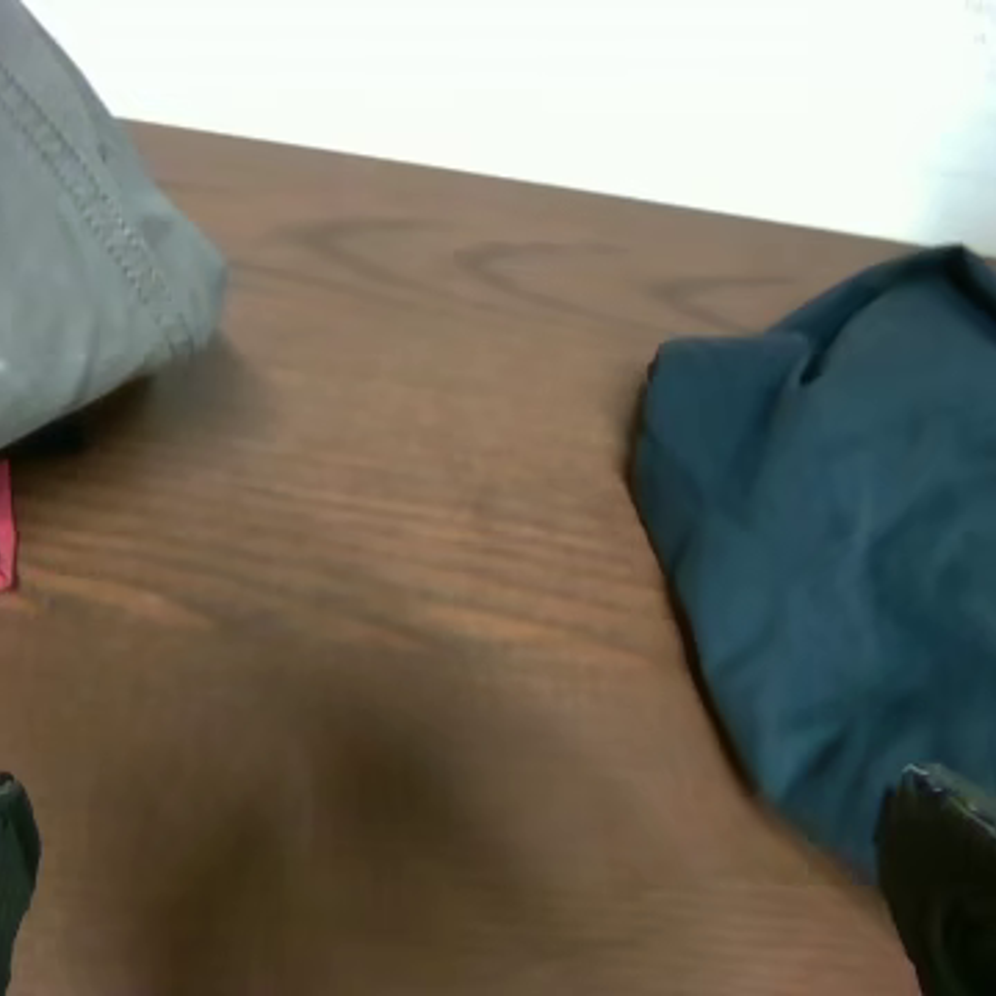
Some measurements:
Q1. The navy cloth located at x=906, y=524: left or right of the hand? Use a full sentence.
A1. Relative to the gripper, the navy cloth located at x=906, y=524 is on the right.

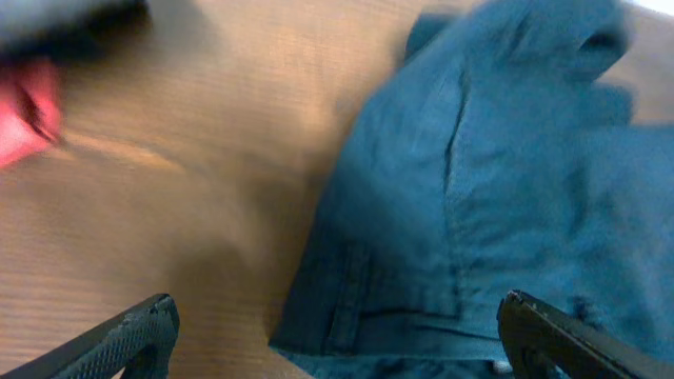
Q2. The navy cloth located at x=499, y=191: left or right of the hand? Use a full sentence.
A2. Relative to the gripper, the navy cloth located at x=499, y=191 is on the right.

